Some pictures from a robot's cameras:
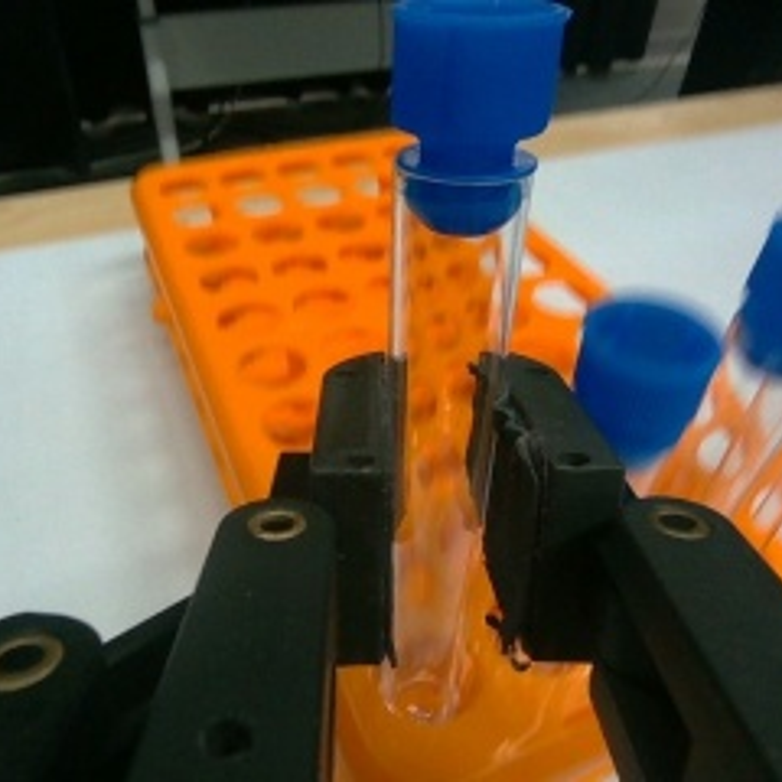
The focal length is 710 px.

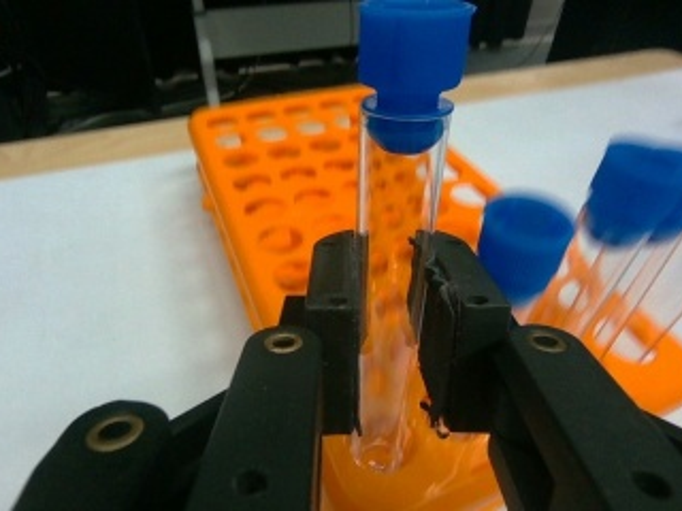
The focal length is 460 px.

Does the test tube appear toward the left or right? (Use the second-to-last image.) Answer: right
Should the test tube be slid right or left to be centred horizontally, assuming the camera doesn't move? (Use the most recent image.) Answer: left
